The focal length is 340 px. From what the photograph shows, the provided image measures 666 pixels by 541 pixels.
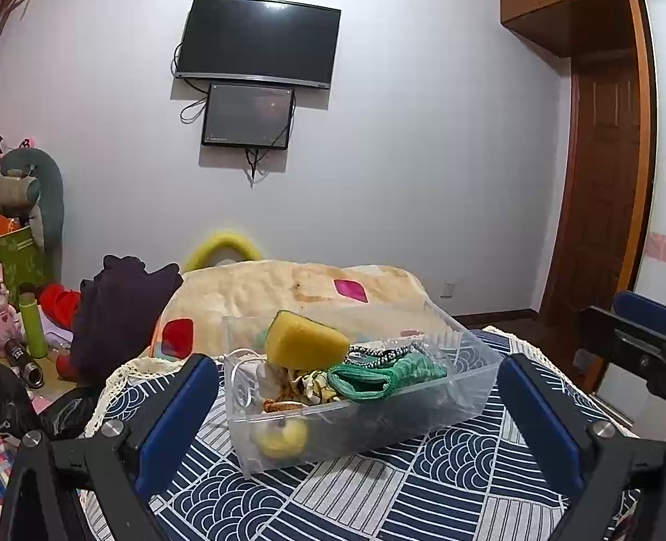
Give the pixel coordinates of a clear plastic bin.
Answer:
[461, 400]

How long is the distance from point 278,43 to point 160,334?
1336 millimetres

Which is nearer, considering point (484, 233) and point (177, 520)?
point (177, 520)

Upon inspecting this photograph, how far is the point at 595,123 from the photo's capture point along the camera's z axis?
63.55 inches

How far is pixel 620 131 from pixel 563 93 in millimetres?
597

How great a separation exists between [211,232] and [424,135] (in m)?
1.208

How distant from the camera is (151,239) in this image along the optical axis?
1.474m

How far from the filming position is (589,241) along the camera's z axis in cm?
176.8

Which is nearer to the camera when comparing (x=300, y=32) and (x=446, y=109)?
(x=300, y=32)

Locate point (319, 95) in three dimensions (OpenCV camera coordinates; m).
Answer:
(-0.078, -0.841, 1.476)

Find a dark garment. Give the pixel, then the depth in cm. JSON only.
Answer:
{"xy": [121, 312], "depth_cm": 64.8}

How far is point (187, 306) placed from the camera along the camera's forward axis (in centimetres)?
71.1

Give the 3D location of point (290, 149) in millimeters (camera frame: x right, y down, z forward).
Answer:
(-207, -572, 1527)

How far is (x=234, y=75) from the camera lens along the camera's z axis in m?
1.288

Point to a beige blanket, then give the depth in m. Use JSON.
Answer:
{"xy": [303, 284], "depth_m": 0.860}

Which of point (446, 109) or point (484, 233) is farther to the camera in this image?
point (484, 233)

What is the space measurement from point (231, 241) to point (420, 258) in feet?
3.427

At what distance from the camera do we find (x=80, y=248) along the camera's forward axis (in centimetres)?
136.3

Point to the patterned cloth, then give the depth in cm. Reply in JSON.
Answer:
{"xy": [358, 520], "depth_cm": 20.8}

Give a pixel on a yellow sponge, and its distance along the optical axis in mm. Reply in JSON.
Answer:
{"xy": [303, 339], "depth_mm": 259}

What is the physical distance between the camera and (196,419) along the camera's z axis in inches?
3.84

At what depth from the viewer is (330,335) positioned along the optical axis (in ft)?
0.893
